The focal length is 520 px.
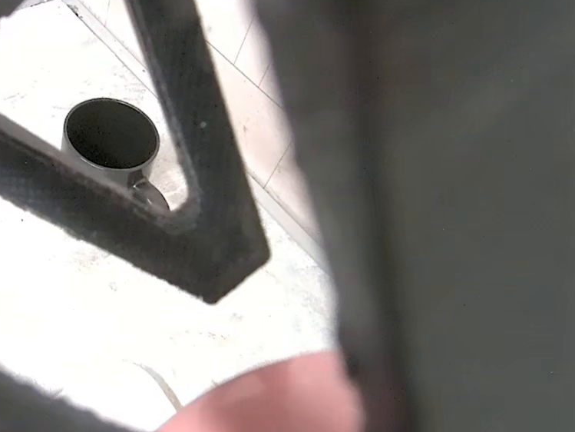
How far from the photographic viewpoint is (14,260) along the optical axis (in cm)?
41.3

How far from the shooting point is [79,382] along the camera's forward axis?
0.382 meters

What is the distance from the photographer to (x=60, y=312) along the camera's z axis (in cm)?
40.7

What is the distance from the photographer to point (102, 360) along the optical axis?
1.316ft

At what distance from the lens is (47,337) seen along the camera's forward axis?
389 millimetres
